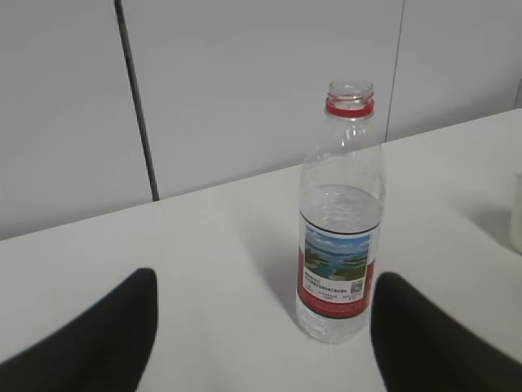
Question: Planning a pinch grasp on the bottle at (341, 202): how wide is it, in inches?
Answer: 2.3

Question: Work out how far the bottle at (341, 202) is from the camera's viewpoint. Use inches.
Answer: 10.9

